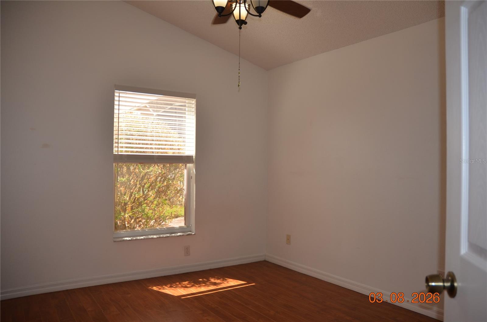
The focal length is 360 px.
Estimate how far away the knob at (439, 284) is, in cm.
94.3
